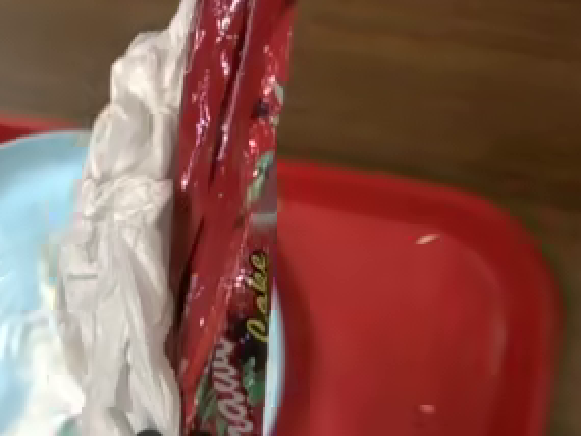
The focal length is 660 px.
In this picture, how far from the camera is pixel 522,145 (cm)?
30.7 centimeters.

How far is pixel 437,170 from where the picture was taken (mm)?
304 millimeters.

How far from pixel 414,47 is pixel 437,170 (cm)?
5.8 centimeters.

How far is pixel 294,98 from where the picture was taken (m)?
0.308 meters.

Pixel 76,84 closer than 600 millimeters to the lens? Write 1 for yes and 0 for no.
1

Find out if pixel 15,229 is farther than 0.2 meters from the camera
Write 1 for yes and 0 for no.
1

